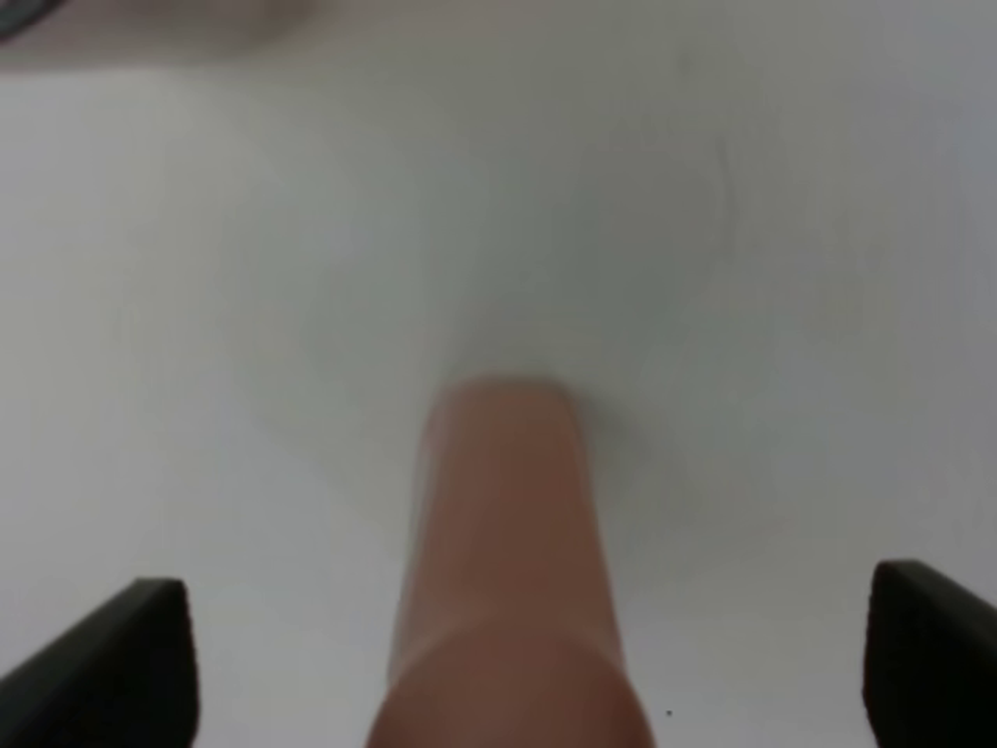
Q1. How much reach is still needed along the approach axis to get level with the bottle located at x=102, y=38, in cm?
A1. 6.0

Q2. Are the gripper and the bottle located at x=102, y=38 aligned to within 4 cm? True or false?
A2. false

